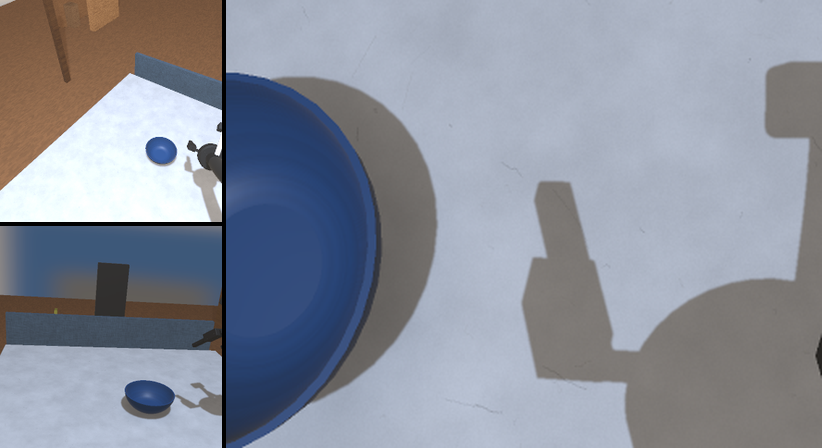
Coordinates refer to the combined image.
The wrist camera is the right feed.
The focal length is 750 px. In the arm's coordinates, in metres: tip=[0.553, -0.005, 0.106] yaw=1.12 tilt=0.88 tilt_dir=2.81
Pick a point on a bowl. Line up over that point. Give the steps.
Bowl: pixel (229, 240)
Going straight down, the gripper lands at: (625, 341)
Offset right in the picture ≈ -0.164 m
Offset up in the picture ≈ 0.038 m
Picture right, in the arm's axes = (cos(yaw), sin(yaw)) = (cos(1.12), sin(1.12)) = (0.436, 0.900)
Picture up, in the arm's axes = (-sin(yaw), cos(yaw)) = (-0.900, 0.436)
Move = offset right × picture right + offset up × picture up = -0.164 × (0.436, 0.900) + 0.038 × (-0.900, 0.436) = (-0.106, -0.131) m
New position = tip + move = (0.553, -0.005) + (-0.106, -0.131) = (0.447, -0.136) m
Distance to move = √((-0.106)² + (-0.131)²) = 0.169 m
Lined up to begin with (within 0.02 m)? 0.169 ≥ 0.02, so no
